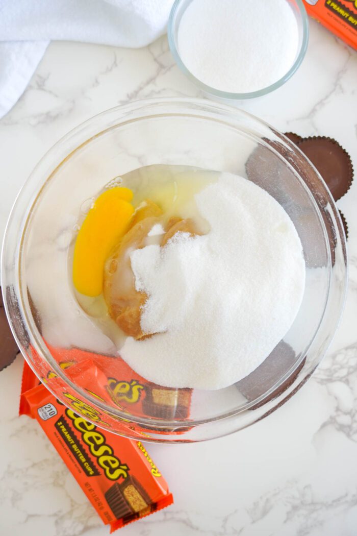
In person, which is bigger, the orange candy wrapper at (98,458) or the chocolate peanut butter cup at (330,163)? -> The orange candy wrapper wins.
